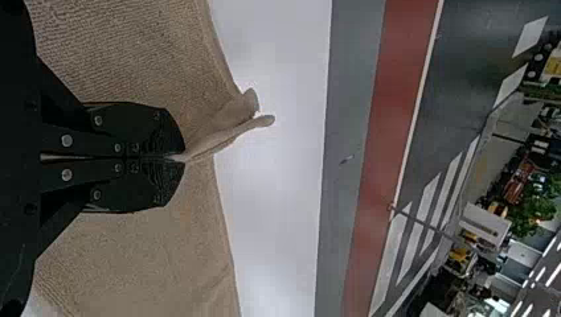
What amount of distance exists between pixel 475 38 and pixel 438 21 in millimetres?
1233

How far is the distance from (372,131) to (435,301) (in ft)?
23.47

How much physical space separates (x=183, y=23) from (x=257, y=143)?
15.8cm

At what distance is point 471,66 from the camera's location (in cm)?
363.6

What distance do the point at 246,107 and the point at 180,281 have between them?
0.22 meters

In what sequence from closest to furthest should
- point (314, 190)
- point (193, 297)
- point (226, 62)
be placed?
point (226, 62) → point (193, 297) → point (314, 190)

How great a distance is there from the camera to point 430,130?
343.1 centimetres

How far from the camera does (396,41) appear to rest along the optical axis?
215.3 cm

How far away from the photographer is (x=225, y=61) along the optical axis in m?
0.28

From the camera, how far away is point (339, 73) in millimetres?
1802

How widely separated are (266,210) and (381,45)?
6.481 ft

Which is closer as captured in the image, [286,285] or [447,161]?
[286,285]

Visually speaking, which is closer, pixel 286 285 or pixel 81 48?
pixel 81 48

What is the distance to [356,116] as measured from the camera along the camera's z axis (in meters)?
2.15

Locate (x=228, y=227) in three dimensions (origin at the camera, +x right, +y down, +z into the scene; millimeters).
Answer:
(-69, 93, 376)

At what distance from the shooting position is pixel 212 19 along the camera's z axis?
25.6 cm

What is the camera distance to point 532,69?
645.2 centimetres

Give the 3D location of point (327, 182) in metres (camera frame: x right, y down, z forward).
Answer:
(0.360, 0.198, 2.210)

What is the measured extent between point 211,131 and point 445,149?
461.6 cm

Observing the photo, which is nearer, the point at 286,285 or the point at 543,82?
the point at 286,285

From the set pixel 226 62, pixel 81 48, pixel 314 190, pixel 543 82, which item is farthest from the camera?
pixel 543 82

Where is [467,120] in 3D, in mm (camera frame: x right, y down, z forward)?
(2921, -571, 4440)

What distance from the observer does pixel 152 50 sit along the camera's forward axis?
23.4 centimetres
